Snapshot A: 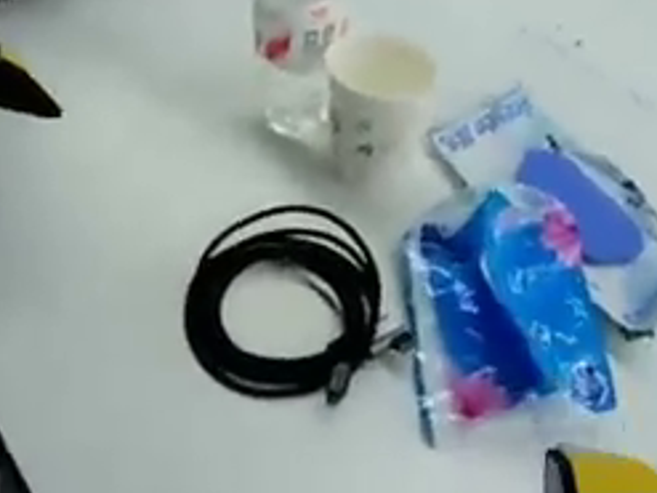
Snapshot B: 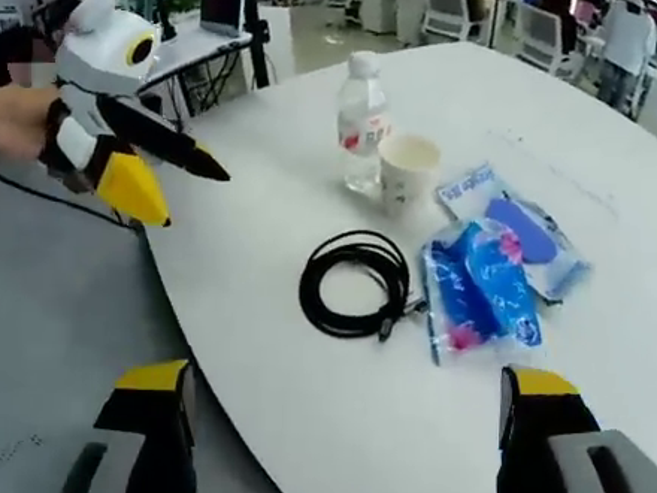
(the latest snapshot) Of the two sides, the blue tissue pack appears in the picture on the right.
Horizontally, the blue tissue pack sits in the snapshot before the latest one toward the right.
